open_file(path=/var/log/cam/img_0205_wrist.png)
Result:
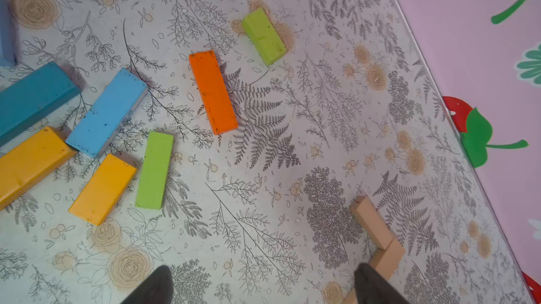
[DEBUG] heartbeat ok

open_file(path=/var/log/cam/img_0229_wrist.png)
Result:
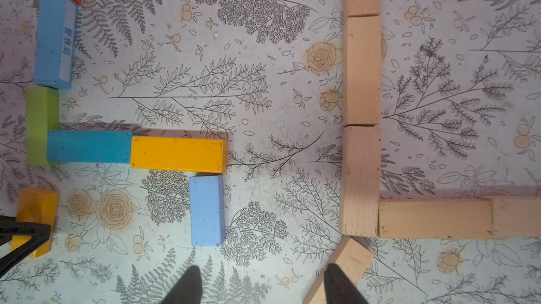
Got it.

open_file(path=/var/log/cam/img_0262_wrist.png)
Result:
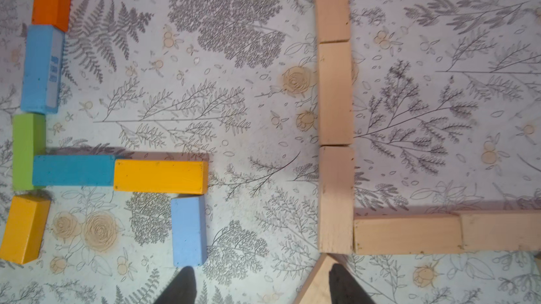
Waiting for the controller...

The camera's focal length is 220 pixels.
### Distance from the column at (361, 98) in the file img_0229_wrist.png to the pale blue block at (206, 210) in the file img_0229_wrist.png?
16.8 centimeters

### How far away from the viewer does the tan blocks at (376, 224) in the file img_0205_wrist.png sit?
31.4 centimeters

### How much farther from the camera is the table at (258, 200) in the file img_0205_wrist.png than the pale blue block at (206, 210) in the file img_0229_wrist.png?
7.2 centimeters

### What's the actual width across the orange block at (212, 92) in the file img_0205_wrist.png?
3.1 centimeters

